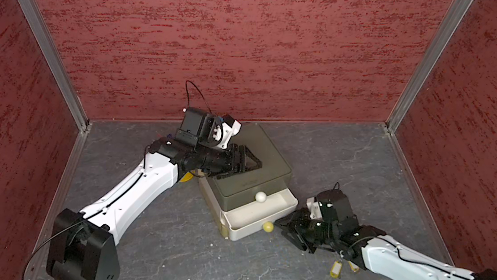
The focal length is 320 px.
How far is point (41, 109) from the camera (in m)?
1.002
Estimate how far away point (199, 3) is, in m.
0.908
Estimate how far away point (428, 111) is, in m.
1.071
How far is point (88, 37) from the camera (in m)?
0.997
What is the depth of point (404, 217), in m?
0.995
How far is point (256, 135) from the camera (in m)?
0.923
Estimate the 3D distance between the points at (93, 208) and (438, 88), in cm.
106.7
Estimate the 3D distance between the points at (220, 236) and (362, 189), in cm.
48.8
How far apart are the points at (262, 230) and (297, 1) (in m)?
0.638
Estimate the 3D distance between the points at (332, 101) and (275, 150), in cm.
44.9
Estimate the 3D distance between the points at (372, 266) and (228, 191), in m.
0.344
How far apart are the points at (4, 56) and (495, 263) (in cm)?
134.3
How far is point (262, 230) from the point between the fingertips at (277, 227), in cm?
5.1
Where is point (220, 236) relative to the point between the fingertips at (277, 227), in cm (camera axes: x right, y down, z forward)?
-15.4, 4.0, 6.3
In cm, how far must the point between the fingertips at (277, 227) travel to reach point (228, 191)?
19.4
